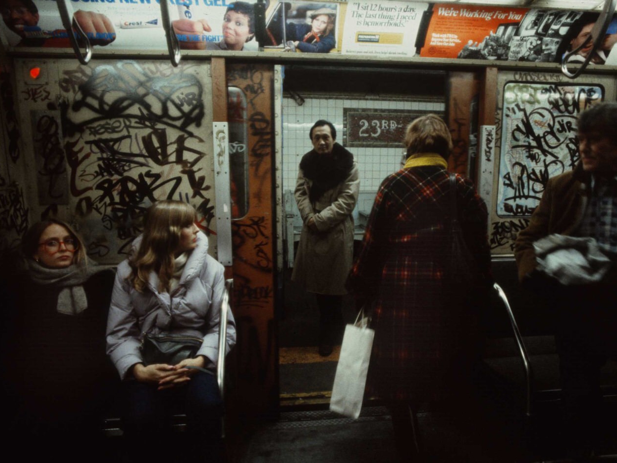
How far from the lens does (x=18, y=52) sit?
8.23ft

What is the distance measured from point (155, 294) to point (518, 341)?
7.72 feet

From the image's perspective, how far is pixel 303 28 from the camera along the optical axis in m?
2.65

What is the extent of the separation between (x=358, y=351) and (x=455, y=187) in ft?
3.44

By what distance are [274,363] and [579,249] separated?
2.24 meters

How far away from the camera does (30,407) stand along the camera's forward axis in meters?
2.01

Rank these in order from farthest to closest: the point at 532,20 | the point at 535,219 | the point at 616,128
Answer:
the point at 532,20 → the point at 535,219 → the point at 616,128

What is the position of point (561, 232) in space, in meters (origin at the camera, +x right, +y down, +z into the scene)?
(1.40, 0.01, 2.09)

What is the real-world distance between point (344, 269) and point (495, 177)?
1573mm

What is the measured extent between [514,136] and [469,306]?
1.74 metres

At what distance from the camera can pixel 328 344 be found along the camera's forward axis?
4.06 meters

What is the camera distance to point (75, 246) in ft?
7.96

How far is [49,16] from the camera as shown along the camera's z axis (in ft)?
8.04

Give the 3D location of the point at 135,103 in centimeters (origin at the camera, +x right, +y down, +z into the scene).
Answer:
(-124, -91, 269)

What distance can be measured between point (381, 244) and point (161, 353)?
1.44m

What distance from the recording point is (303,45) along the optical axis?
269cm

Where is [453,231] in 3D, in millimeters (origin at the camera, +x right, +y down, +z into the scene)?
(789, -2, 2055)

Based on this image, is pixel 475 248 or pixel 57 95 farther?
pixel 57 95

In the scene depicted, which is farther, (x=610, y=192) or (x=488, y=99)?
(x=488, y=99)

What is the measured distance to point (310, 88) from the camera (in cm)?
722

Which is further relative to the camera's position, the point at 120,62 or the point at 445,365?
the point at 120,62

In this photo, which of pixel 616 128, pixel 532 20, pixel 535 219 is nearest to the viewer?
pixel 616 128

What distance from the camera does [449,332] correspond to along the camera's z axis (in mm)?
2129
